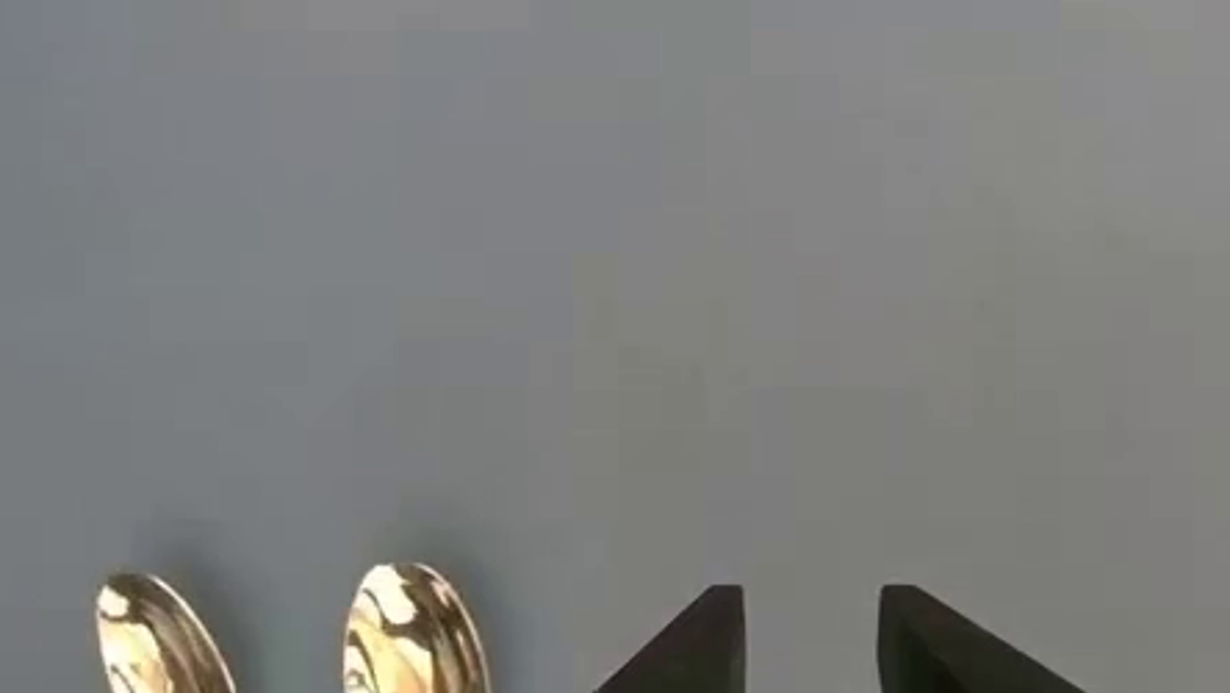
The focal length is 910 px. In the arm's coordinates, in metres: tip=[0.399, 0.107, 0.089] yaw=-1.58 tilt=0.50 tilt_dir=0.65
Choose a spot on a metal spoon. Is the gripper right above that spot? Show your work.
Metal spoon: pixel (414, 655)
Where the gripper would land: (930, 579)
Gap right in the picture ≈ -0.105 m
Gap up in the picture ≈ -0.017 m
Picture right, in the arm's axes = (cos(yaw), sin(yaw)) = (cos(-1.58), sin(-1.58)) = (-0.009, -1.000)
Picture up, in the arm's axes = (-sin(yaw), cos(yaw)) = (1.000, -0.009)
Move = gap right × picture right + gap up × picture up = -0.105 × (-0.009, -1.000) + (-0.017) × (1.000, -0.009) = (-0.016, 0.105) m
Goal = tip + move = (0.399, 0.107) + (-0.016, 0.105) = (0.383, 0.212) m
Length of the move = √((-0.016)² + 0.105²) = 0.106 m
Lined up (within 0.02 m)? 0.106 ≥ 0.02, so no
